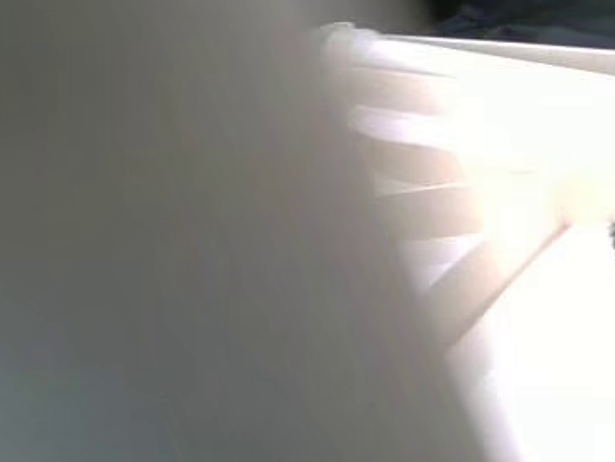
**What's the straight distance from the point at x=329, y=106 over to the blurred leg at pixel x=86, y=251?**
2.0 centimeters

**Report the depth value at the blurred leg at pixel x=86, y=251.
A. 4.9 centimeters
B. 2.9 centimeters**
A

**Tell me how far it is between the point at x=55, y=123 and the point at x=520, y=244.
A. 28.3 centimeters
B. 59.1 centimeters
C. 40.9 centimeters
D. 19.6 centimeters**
A

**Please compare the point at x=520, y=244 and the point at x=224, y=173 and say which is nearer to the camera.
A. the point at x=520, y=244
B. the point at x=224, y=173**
B

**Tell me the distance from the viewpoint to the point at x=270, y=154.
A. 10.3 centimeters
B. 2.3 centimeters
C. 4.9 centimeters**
C

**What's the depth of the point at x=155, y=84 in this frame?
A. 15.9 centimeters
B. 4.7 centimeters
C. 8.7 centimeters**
B

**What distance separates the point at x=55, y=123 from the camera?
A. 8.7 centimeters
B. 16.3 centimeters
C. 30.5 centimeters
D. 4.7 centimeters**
D

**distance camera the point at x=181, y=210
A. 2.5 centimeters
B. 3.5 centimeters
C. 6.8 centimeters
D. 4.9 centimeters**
D

